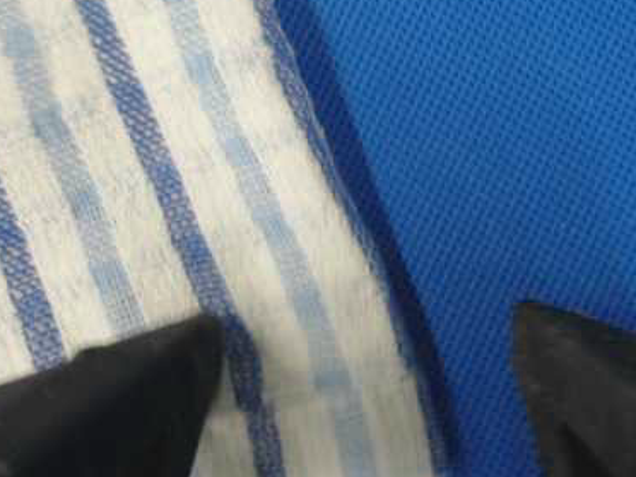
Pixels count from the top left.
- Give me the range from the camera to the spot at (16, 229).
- Roughly 0.15 metres from the viewpoint.
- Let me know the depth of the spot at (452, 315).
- The depth is 0.16 metres.
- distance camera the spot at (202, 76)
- Looks like 0.15 metres.
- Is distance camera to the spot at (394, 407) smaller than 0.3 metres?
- Yes
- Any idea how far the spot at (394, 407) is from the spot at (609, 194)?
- About 0.04 metres apart.
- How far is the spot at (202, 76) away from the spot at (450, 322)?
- That's roughly 0.05 metres.
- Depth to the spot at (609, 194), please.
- The spot at (609, 194) sits about 0.16 metres away.
